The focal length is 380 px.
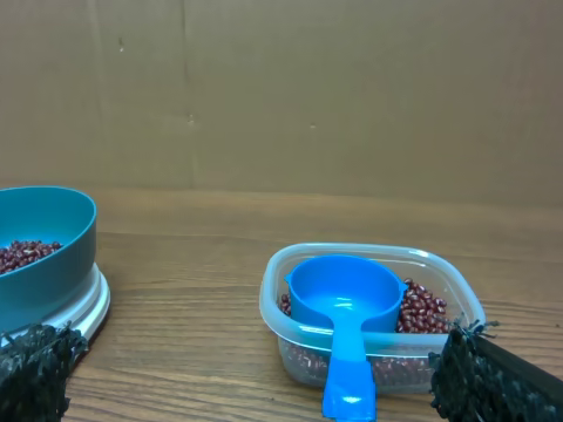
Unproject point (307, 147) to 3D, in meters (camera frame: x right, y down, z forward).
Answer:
(0.041, -0.101, 0.606)

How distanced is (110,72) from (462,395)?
0.628 m

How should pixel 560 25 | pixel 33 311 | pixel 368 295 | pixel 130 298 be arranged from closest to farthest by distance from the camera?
pixel 33 311 → pixel 368 295 → pixel 130 298 → pixel 560 25

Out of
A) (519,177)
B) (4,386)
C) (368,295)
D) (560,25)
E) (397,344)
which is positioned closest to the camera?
(4,386)

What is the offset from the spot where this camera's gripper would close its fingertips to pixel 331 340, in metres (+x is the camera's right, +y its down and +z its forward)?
(0.038, 0.051, 0.157)

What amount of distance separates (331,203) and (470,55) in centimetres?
28.2

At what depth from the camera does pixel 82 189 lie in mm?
635

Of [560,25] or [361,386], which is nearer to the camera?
[361,386]

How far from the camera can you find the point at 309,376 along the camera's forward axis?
0.943 ft

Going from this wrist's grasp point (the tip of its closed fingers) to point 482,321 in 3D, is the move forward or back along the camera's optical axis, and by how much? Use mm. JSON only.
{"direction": "forward", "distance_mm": 179}

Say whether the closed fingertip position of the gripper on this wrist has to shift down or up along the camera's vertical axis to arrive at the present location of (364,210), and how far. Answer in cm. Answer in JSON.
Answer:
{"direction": "up", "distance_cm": 3.5}

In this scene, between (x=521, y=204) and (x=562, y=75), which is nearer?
(x=562, y=75)

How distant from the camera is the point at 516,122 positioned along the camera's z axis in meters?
0.573

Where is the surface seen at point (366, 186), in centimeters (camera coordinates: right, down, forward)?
(13.8, -3.9, 62.9)

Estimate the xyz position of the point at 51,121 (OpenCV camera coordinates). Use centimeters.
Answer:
(-38.6, -15.0, 61.0)

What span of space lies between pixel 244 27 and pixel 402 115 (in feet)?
0.871

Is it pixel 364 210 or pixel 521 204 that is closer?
pixel 364 210

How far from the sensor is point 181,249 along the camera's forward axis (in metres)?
0.474

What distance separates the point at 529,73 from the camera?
54.4 cm

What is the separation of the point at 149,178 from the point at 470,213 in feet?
1.705

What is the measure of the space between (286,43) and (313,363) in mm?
442

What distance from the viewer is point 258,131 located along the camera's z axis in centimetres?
60.0

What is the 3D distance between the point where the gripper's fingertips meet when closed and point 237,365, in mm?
243

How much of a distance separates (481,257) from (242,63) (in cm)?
41.7

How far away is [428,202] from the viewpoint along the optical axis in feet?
2.035

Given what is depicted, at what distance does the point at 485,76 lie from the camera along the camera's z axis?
0.549 metres

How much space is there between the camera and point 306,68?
0.557m
